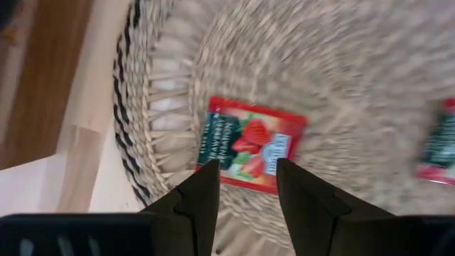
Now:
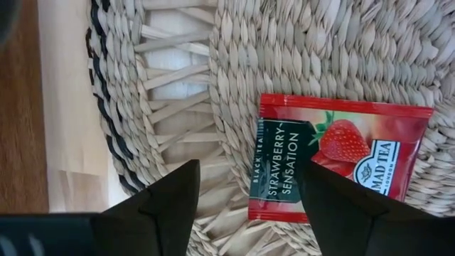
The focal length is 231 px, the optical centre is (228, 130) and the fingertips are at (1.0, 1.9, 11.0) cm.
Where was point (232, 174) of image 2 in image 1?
[193, 144]
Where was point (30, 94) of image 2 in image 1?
[71, 67]
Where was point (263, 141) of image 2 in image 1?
[210, 125]
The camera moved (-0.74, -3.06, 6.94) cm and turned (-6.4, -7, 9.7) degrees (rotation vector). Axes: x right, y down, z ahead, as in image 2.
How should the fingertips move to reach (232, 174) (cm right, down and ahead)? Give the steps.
Same point in image 1: (193, 144)
Lens distortion: small
With the camera's turn undone = (193, 144) rotated by (6.4, 7, -9.7) degrees = (222, 122)
Parallax in y = 122 - 174 = -52 px
Pixels from centre = 122 - 130 = -8 px
Depth = (focal length * move down - pixels from centre * move ahead) / parallax = (231 * (-3.06) - (-8) * 6.94) / (-52) = (-706.86 - (-55.52)) / (-52) = -651.34 / (-52) = 12.5 cm
Right of the camera = (x - centre x) * depth / focal length = (232 - 228) * 12.5 / 231 = 0.2 cm
Down from the camera = (y - centre y) * depth / focal length = (174 - 130) * 12.5 / 231 = 2.4 cm
From the fingertips = (right, down, depth) - fingertips = (0.2, 2.4, 12.5) - (1.0, 1.9, 11.0) = (-0.8, 0.5, 1.5) cm
Between the fingers? maybe
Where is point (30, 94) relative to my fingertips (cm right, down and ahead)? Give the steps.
Same point in image 1: (71, 67)
Lens distortion: small
With the camera's turn undone = (71, 67) rotated by (6.4, 7, -9.7) degrees = (96, 69)
Parallax in x = 96 - 30 = 66 px
Pixels from centre = 96 - 228 = -132 px
Depth = (focal length * move right - pixels from centre * move ahead) / parallax = (231 * (-0.74) - (-132) * 6.94) / 66 = (-170.94 - (-916.08)) / 66 = 745.14 / 66 = 11.3 cm
Right of the camera = (x - centre x) * depth / focal length = (30 - 228) * 11.3 / 231 = -9.7 cm
Down from the camera = (y - centre y) * depth / focal length = (94 - 130) * 11.3 / 231 = -1.8 cm
From the fingertips = (right, down, depth) - fingertips = (-9.7, -1.8, 11.3) - (1.0, 1.9, 11.0) = (-10.7, -3.7, 0.3) cm
Between the fingers? no
